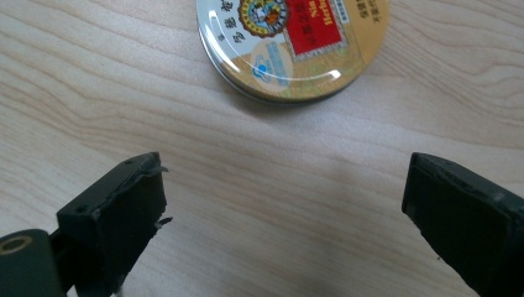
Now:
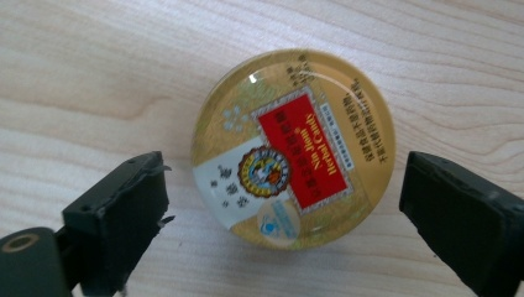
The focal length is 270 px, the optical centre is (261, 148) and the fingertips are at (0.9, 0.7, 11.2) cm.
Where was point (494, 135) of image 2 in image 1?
[482, 57]
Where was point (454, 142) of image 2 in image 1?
[444, 58]
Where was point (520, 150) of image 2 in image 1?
[508, 75]
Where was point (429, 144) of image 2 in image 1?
[420, 55]
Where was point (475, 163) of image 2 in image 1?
[464, 82]
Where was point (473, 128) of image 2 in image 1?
[462, 46]
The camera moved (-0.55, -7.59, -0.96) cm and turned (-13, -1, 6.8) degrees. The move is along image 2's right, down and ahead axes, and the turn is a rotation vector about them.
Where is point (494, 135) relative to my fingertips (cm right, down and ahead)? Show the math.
Same point in image 1: (482, 57)
Lens distortion: small
Without the rotation = (482, 57) rotated by (13, 1, -6.8) degrees = (501, -52)
Parallax in y = -52 - 135 = -187 px
Pixels from centre = -52 - 148 = -200 px
Depth = (focal length · move down - pixels from centre · move ahead) / parallax = (270 · (-7.59) - (-200) · (-0.96)) / (-187) = (-2049.3 - 192) / (-187) = -2241.3 / (-187) = 12.0 cm
Right of the camera = (x - centre x) · depth / focal length = (494 - 261) · 12.0 / 270 = 10.4 cm
Down from the camera = (y - centre y) · depth / focal length = (135 - 148) · 12.0 / 270 = -0.6 cm
Offset = (right, down, depth) - fingertips = (10.4, -0.6, 12.0) - (0.9, 0.7, 11.2) = (9.5, -1.3, 0.8) cm
Would closing now pinch that exact spot? no
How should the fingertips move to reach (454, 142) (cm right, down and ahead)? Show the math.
Same point in image 1: (444, 58)
Lens distortion: small
Without the rotation = (444, 58) rotated by (13, 1, -6.8) degrees = (457, -44)
Parallax in y = -44 - 142 = -186 px
Pixels from centre = -44 - 148 = -192 px
Depth = (focal length · move down - pixels from centre · move ahead) / parallax = (270 · (-7.59) - (-192) · (-0.96)) / (-186) = (-2049.3 - 184.32) / (-186) = -2233.62 / (-186) = 12.0 cm
Right of the camera = (x - centre x) · depth / focal length = (454 - 261) · 12.0 / 270 = 8.6 cm
Down from the camera = (y - centre y) · depth / focal length = (142 - 148) · 12.0 / 270 = -0.3 cm
Offset = (right, down, depth) - fingertips = (8.6, -0.3, 12.0) - (0.9, 0.7, 11.2) = (7.7, -1.0, 0.8) cm
Would closing now pinch that exact spot? no
